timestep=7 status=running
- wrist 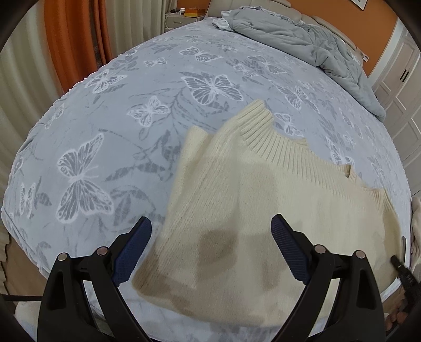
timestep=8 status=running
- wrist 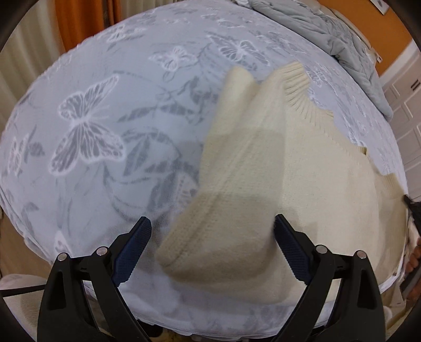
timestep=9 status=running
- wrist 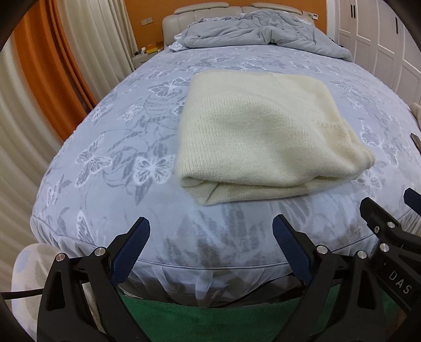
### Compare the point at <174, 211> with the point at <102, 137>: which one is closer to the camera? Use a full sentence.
Of the point at <174, 211> and the point at <102, 137>, the shallower in depth is the point at <174, 211>.

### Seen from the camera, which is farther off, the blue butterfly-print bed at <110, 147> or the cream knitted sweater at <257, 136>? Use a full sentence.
Of the blue butterfly-print bed at <110, 147> and the cream knitted sweater at <257, 136>, the one with the larger depth is the blue butterfly-print bed.

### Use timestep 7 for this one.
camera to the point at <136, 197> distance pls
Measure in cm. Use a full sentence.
In camera coordinates, the point at <136, 197> has a depth of 17.7 cm.

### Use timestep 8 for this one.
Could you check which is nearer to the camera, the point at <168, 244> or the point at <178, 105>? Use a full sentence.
Between the point at <168, 244> and the point at <178, 105>, the lens is nearest to the point at <168, 244>.

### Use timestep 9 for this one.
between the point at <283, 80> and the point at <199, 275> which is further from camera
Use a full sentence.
As for the point at <283, 80> and the point at <199, 275>, the farther away is the point at <283, 80>.

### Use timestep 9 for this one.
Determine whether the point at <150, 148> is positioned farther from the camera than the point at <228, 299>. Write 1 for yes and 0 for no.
1

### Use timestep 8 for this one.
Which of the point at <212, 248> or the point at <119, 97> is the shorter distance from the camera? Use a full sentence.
Of the point at <212, 248> and the point at <119, 97>, nearest the camera position is the point at <212, 248>.

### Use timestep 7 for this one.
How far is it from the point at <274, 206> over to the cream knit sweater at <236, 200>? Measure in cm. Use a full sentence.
The point at <274, 206> and the cream knit sweater at <236, 200> sit about 4.8 cm from each other.

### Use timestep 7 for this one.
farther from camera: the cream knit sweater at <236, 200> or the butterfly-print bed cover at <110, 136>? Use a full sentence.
In terms of distance to the camera, between the cream knit sweater at <236, 200> and the butterfly-print bed cover at <110, 136> the larger belongs to the butterfly-print bed cover.

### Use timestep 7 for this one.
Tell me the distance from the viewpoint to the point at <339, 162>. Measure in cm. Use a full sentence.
The range from the camera to the point at <339, 162> is 28.1 cm.

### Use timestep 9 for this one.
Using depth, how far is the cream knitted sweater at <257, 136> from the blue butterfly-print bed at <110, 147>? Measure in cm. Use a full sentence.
Between the cream knitted sweater at <257, 136> and the blue butterfly-print bed at <110, 147>, the distance is 27.2 cm.

